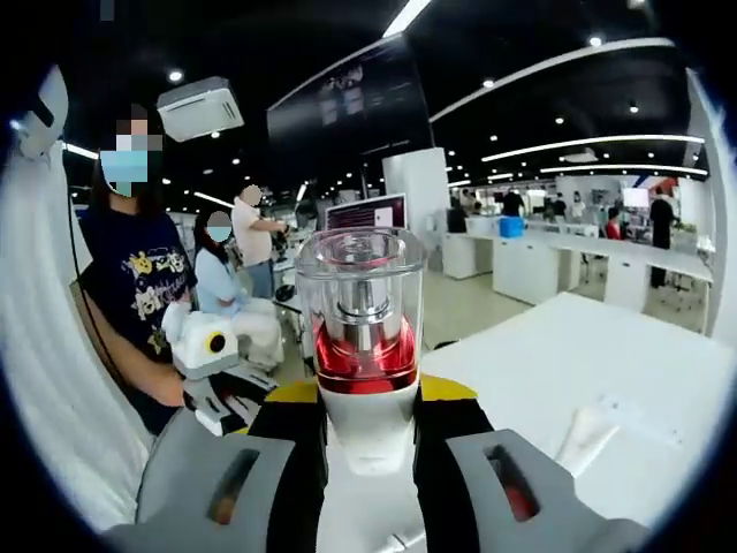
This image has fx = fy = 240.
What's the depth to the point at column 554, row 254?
Approx. 2.11 m.
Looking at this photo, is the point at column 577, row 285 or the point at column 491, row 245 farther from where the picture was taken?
The point at column 491, row 245.
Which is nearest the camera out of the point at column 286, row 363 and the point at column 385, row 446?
The point at column 385, row 446.
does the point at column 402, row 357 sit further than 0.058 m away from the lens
Yes.
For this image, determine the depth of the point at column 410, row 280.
Approx. 0.08 m.
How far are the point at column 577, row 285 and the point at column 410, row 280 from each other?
Approx. 3.69 m.
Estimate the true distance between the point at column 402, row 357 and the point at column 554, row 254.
Approx. 2.86 m.
